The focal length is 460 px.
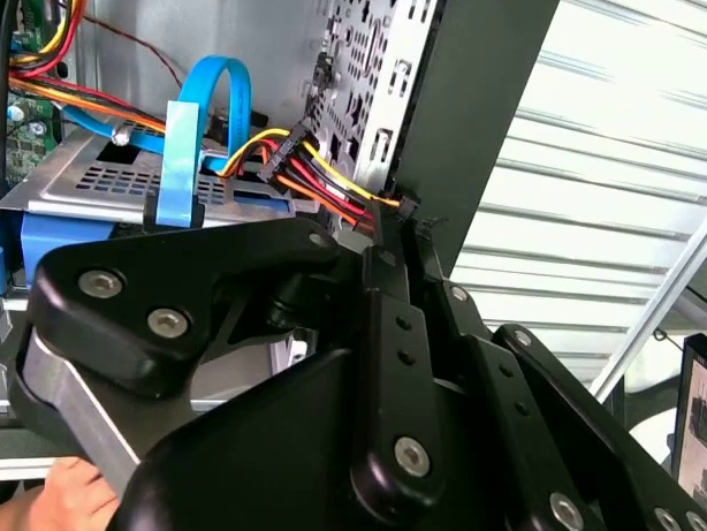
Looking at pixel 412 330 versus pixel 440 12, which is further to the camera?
pixel 440 12

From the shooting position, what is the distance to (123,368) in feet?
0.217

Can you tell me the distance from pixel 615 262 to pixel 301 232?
0.431 m

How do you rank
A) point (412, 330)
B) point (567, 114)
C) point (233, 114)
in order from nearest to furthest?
point (412, 330) < point (233, 114) < point (567, 114)

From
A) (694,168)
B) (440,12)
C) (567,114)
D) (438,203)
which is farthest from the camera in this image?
(694,168)

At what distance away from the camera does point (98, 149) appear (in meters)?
0.219

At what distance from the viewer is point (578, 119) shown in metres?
0.350

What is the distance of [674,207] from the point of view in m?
0.422

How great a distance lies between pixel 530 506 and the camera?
2.55 inches

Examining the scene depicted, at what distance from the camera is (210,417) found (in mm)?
65

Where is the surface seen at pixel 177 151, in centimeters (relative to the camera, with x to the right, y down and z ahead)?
(-4.5, -2.9, 11.7)

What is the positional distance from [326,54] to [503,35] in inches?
5.54

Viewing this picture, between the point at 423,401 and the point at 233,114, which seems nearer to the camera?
the point at 423,401

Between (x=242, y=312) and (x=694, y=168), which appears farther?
(x=694, y=168)

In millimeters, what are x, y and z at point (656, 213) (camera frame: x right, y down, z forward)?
(284, -48, 421)

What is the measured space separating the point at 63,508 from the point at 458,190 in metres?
0.422

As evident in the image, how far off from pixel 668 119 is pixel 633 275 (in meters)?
0.165

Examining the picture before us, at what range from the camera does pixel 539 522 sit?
6.2 centimetres

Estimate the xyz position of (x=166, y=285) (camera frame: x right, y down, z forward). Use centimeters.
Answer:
(-3.2, 0.3, 7.7)

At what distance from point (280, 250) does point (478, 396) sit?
5.2 cm

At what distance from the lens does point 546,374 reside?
0.346 feet

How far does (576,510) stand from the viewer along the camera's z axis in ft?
0.219
